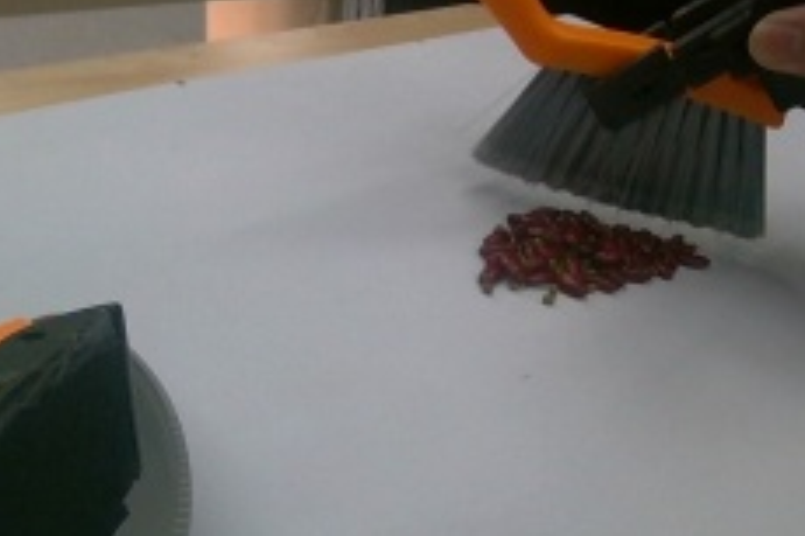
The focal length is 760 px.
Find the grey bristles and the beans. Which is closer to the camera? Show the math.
Grey bristles: at (631, 162), depth ≈ 42.2 cm
Beans: at (586, 250), depth ≈ 35.3 cm
Comparison: 35.3 < 42.2
Closer: beans
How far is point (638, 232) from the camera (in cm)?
37.7
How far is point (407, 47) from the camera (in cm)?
55.9
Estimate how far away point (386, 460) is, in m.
0.236
